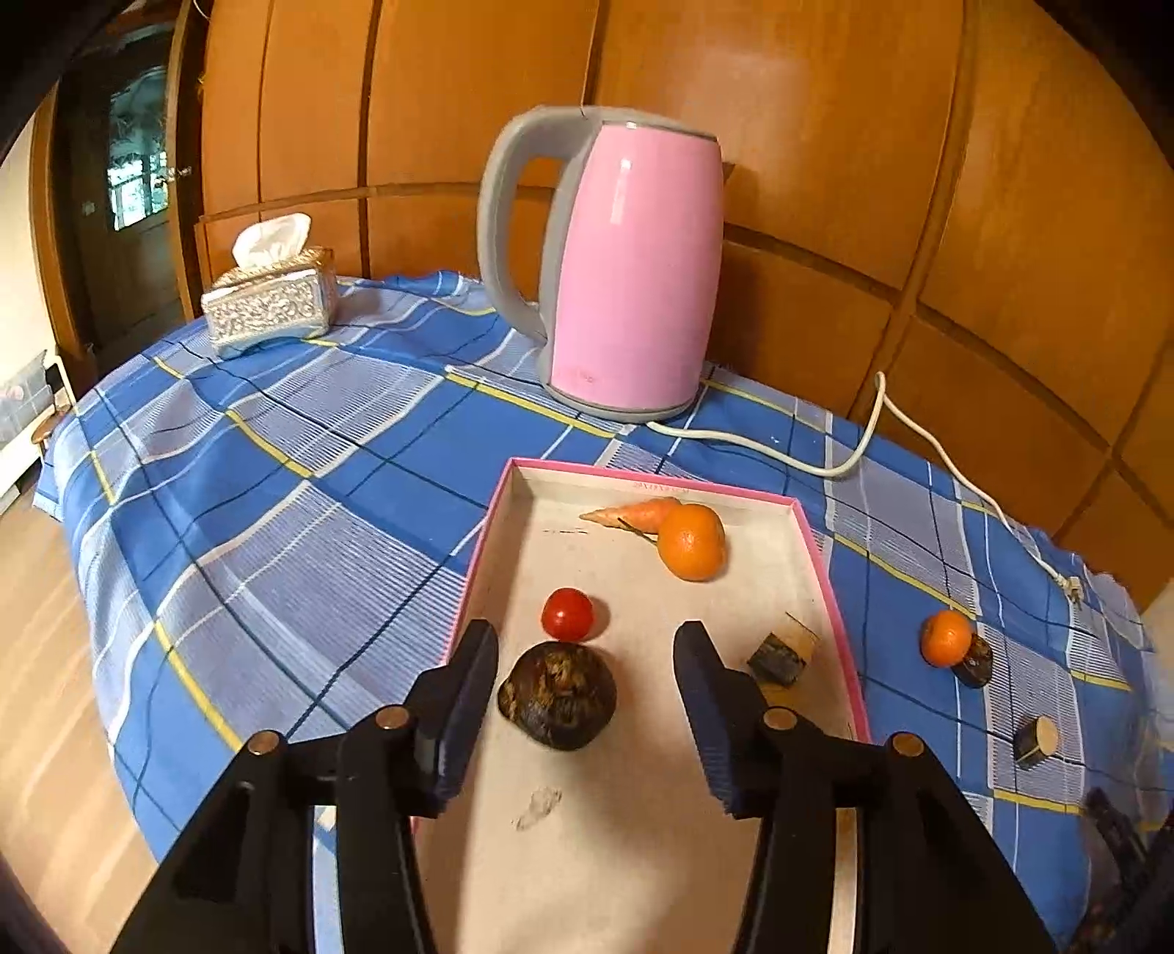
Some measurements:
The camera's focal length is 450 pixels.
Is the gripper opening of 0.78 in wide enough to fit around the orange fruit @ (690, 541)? no
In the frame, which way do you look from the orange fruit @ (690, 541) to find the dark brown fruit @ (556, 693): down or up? down
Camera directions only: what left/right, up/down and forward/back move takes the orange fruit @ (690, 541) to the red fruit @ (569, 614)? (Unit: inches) left: 2.5 in / down: 1.2 in / back: 1.1 in
